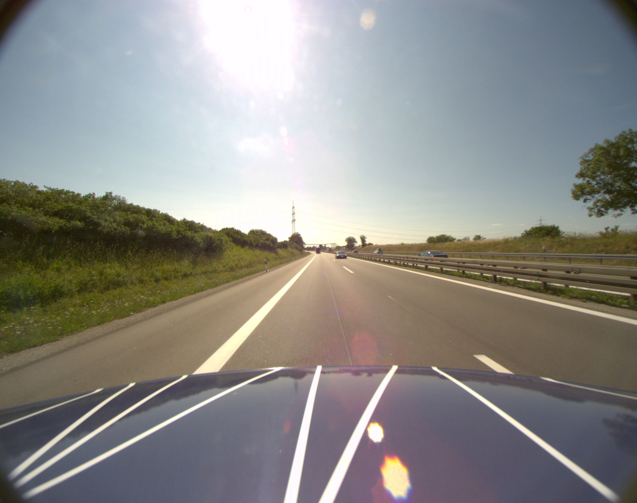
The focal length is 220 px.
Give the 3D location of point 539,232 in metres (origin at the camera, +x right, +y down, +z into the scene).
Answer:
(28.27, -2.69, 28.72)

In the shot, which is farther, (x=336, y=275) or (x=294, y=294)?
(x=336, y=275)

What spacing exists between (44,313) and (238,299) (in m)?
5.07

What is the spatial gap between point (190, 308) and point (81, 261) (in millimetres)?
5919

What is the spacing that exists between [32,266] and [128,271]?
111 inches

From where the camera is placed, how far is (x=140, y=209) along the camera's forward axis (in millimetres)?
13926

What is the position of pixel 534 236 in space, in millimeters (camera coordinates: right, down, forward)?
(27711, -2311, 28880)

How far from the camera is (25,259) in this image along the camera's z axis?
7531mm

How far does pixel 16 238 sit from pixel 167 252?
266 inches

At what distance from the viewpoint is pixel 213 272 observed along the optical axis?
15.9 m

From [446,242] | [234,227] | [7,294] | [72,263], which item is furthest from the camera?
[446,242]

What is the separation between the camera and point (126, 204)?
13023 millimetres

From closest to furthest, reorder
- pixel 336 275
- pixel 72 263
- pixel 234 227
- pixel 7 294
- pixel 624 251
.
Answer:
pixel 7 294
pixel 72 263
pixel 336 275
pixel 624 251
pixel 234 227

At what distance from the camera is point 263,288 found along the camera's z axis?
10.4 metres

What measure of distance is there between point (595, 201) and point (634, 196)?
9.29ft

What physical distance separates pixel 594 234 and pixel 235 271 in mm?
35141

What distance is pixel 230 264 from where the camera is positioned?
19564 millimetres

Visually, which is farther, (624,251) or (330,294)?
(624,251)

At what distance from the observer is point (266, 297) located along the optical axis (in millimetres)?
8494

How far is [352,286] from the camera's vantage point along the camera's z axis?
10.3 m

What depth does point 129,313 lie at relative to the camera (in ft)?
22.3

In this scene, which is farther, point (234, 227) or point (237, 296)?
point (234, 227)

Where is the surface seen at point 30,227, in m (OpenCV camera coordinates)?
(-9.59, -0.87, 7.42)
